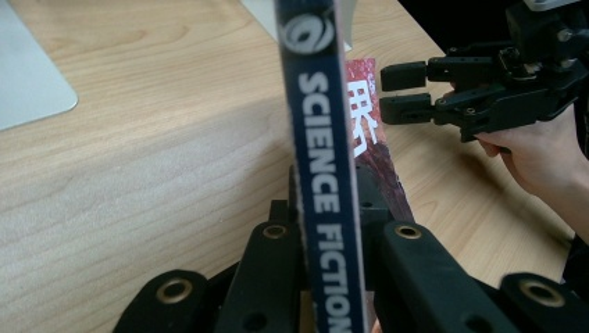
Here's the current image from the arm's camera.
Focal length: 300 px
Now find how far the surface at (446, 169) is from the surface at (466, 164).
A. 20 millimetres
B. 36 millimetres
B.
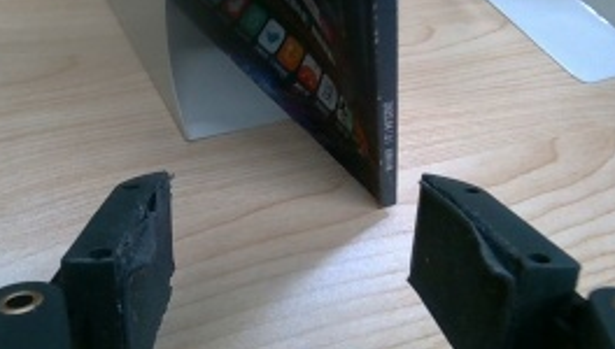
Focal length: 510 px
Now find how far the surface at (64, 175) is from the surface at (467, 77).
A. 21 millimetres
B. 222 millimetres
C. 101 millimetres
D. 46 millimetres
B.
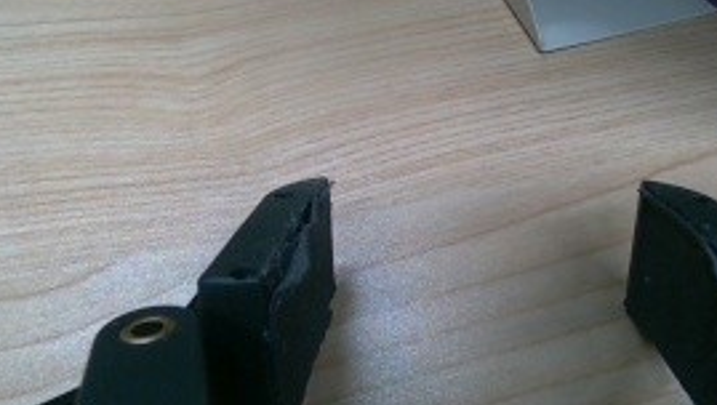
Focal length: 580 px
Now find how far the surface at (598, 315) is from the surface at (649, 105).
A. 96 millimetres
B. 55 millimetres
B.
